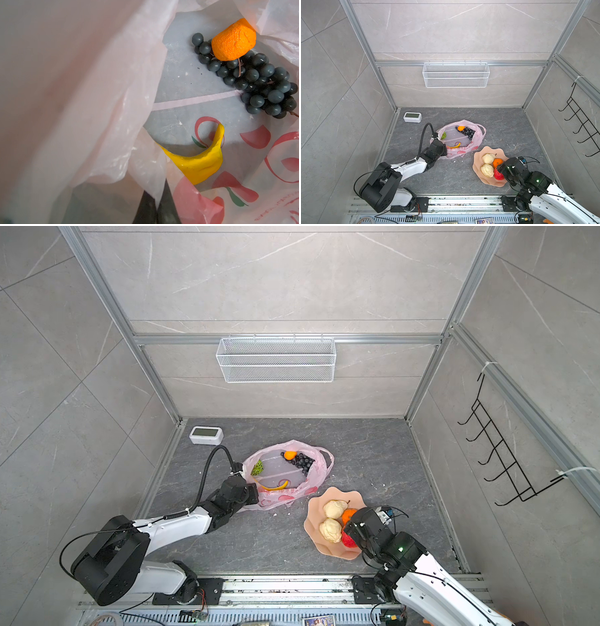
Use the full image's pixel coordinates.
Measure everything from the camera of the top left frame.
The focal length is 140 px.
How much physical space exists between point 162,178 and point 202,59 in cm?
18.8

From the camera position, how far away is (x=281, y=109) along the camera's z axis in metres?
0.196

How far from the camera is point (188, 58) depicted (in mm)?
221

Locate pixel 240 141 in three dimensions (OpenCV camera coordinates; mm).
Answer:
(136, 41, 202)

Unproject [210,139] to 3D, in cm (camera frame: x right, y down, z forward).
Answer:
(8.6, 3.6, 19.3)

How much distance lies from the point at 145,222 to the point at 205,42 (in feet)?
0.708

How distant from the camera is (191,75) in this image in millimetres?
214

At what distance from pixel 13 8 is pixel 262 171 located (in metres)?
0.381

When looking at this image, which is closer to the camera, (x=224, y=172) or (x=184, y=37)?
(x=224, y=172)

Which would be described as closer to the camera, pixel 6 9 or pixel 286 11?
pixel 286 11

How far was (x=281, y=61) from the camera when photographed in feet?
0.668

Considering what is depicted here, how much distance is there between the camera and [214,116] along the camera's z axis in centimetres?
20.4

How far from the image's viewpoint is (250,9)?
5.98 inches

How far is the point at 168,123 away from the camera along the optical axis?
0.611 ft

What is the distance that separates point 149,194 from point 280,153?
186 mm

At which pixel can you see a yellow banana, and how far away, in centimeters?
(201,160), 16.5 centimeters

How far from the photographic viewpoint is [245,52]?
0.603ft
